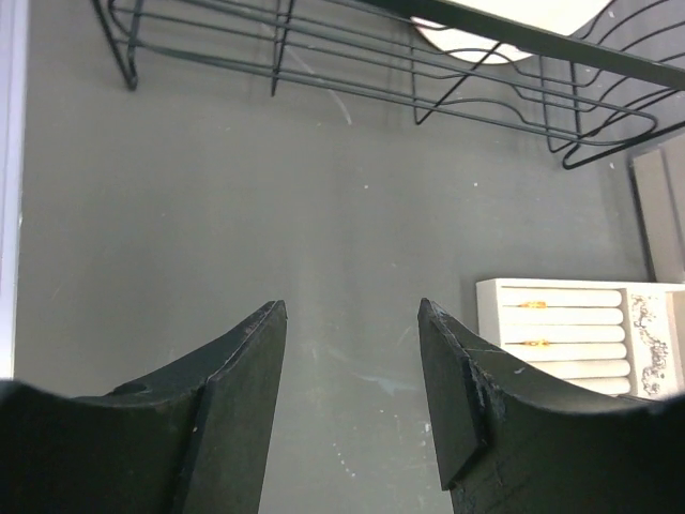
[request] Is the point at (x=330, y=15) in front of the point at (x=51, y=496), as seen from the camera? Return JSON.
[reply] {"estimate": false}
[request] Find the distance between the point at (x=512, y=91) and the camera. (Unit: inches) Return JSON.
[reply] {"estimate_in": 16.0}
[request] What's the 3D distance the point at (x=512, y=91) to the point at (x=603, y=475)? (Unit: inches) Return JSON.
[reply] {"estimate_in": 16.8}
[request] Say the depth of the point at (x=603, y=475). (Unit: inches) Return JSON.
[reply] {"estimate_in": 1.8}
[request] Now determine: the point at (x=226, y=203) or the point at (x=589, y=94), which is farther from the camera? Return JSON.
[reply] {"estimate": "point at (x=589, y=94)"}
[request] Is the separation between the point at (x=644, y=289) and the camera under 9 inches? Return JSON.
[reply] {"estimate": false}
